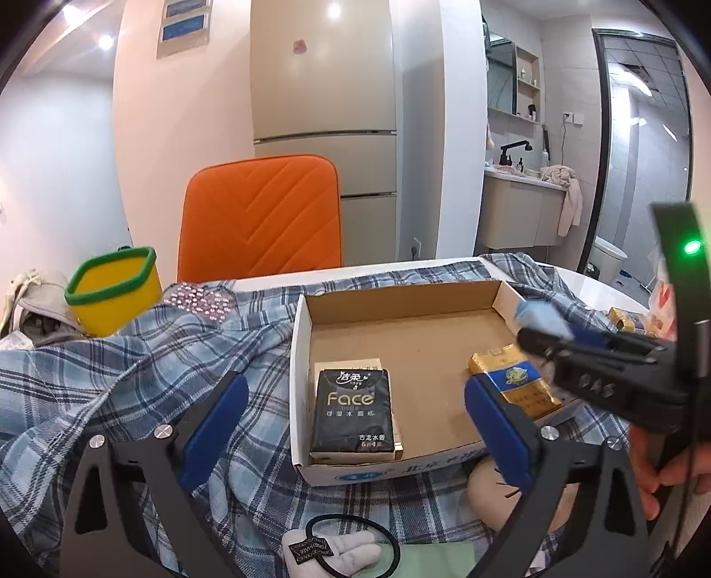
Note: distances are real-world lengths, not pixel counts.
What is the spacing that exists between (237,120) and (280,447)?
4.824 feet

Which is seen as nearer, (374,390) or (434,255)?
(374,390)

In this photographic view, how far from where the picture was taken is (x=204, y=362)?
217mm

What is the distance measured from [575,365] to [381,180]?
981mm

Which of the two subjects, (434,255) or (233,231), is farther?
(434,255)

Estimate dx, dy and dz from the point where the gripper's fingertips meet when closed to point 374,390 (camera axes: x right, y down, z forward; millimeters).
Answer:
(13, 25, 37)

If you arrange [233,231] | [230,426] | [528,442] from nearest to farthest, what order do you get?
1. [528,442]
2. [230,426]
3. [233,231]

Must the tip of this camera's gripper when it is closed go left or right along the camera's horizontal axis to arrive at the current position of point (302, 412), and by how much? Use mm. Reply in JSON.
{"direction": "left", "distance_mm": 35}

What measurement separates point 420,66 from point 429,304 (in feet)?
4.394

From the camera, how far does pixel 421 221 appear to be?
1.353m

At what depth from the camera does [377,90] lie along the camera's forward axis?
0.770 meters

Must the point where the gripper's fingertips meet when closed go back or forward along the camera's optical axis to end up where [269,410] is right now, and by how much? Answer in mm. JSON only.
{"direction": "forward", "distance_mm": 74}

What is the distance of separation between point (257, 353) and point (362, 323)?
4.61 inches

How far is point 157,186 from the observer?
44.68 inches

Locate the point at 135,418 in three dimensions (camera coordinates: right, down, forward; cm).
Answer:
(-15.1, 8.4, 12.9)

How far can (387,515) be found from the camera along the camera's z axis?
0.130 m

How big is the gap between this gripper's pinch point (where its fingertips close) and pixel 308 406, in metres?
0.091

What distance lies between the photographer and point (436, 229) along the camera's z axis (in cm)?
122.4

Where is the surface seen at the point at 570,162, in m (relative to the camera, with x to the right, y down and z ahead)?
(1.518, -0.943, 1.285)

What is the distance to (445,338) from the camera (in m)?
0.273

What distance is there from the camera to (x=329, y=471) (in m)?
0.131

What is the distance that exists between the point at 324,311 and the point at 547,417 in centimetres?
23.3

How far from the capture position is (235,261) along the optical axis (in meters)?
0.483

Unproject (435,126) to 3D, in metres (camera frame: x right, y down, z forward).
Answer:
(0.366, -0.765, 1.019)

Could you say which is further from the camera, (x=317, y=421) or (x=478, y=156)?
(x=478, y=156)

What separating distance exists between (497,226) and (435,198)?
397mm

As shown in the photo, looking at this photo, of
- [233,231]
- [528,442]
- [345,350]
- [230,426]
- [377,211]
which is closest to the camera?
[528,442]
